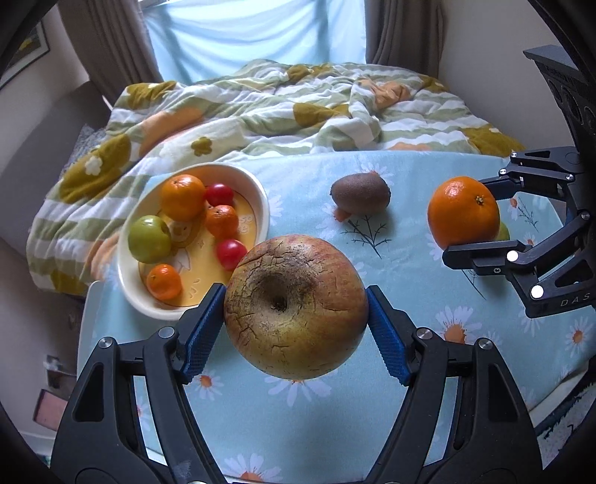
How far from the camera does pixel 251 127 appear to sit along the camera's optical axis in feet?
2.132

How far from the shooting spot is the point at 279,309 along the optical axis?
9.3cm

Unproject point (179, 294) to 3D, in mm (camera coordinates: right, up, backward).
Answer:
(-125, -71, -214)

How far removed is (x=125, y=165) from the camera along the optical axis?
61.4 centimetres

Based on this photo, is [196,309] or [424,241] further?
[424,241]

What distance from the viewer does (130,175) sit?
570 millimetres

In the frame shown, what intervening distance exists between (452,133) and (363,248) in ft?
1.960

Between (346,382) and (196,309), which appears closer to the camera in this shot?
(196,309)

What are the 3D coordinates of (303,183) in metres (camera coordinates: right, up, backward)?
(0.009, 0.057, -0.289)

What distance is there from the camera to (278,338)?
84 millimetres

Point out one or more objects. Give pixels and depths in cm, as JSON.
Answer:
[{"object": "pale blue curtain", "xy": [253, 37], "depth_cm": 100.4}, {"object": "green apple", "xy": [149, 239], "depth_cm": 20.7}, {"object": "oval bowl", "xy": [261, 194], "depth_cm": 23.8}, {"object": "big apple", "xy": [294, 307], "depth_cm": 8.8}, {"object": "daisy tablecloth", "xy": [410, 261], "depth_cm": 21.7}, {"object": "rumpled flowered quilt", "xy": [283, 108], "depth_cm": 65.1}]

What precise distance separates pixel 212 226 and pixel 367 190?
0.541 ft

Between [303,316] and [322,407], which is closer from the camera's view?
[303,316]

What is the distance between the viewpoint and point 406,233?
235mm

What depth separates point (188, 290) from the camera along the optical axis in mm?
216

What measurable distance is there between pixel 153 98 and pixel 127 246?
815 mm

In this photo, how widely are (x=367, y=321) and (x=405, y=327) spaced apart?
24 millimetres

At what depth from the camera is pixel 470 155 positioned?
0.297 metres
